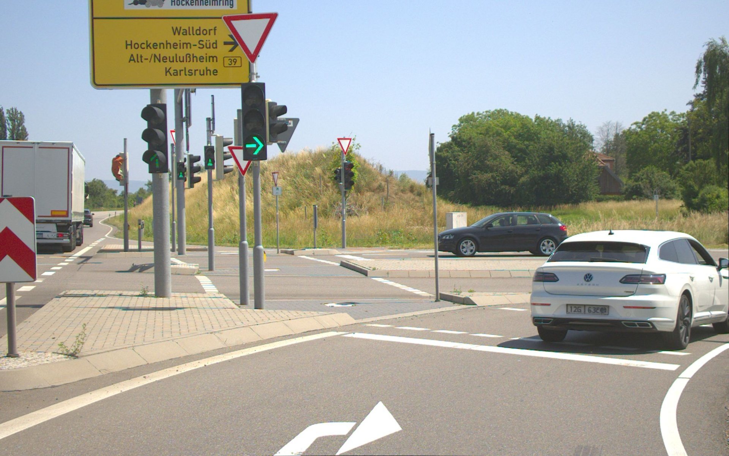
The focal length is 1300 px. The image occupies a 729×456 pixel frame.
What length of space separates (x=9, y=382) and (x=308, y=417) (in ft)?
9.67

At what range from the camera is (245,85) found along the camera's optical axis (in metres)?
21.6

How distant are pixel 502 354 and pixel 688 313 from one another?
7.67ft

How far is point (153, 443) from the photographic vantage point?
28.4ft

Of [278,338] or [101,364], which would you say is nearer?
[101,364]

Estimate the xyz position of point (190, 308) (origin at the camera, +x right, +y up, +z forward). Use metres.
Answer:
(-2.48, -1.22, 18.81)

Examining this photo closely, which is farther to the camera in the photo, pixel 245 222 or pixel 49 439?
pixel 245 222

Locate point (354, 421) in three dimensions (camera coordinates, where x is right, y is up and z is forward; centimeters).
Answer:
(-6, -145, 962)

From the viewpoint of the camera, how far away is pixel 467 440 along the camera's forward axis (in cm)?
888

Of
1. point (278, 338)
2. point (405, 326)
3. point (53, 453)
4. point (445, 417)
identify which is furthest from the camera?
point (405, 326)

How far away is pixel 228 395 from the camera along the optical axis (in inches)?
433

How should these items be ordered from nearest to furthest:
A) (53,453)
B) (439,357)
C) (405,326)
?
(53,453), (439,357), (405,326)

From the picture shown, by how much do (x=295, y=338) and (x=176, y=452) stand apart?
7.95m

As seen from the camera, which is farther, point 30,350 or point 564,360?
point 564,360

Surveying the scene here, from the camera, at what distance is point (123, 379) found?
1191 cm

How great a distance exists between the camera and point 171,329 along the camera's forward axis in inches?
606

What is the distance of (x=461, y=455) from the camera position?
8270mm

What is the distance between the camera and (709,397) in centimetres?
1152

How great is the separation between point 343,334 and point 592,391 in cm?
563

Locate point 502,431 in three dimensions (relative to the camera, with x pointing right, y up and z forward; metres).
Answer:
(1.00, -1.48, 9.30)

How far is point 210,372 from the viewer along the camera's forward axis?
12545 mm

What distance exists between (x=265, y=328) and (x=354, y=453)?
7.89m

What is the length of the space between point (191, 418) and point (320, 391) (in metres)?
1.85
